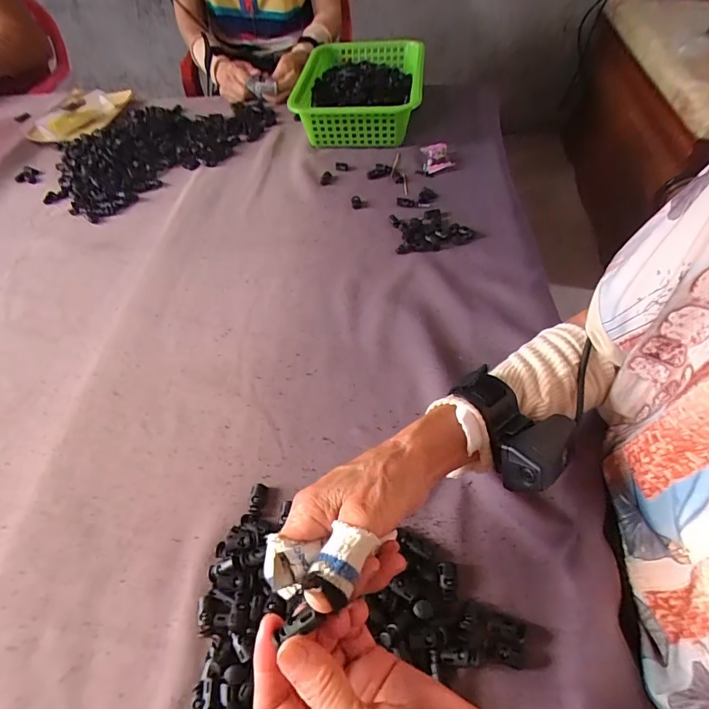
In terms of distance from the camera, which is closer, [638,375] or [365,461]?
[365,461]

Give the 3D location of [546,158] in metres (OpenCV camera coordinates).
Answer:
(0.690, -0.703, 1.482)

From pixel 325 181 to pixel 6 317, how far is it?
485 mm

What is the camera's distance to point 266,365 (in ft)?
1.527

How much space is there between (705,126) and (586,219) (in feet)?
2.624

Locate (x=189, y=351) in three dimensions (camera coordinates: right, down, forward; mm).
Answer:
(-196, -4, 489)

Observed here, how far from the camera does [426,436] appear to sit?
27.5 centimetres

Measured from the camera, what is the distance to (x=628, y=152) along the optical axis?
1503 millimetres

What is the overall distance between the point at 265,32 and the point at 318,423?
976mm

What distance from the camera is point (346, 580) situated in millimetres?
215

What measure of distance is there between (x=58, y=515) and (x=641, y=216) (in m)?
1.944

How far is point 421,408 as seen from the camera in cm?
42.0

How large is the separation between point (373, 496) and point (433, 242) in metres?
0.416

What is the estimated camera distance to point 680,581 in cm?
26.0

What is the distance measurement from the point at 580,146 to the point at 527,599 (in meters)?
1.647

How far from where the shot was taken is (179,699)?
295mm

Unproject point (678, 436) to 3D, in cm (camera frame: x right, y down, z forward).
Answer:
(18.9, 4.8, 24.1)

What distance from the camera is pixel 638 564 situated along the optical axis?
0.287 metres

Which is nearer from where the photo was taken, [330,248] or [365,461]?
[365,461]

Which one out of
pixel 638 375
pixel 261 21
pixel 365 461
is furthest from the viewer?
pixel 261 21

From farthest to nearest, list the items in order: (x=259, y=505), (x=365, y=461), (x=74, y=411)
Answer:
(x=74, y=411) > (x=259, y=505) > (x=365, y=461)

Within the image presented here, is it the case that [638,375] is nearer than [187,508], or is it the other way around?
[638,375]

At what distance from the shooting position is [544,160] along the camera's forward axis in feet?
4.853
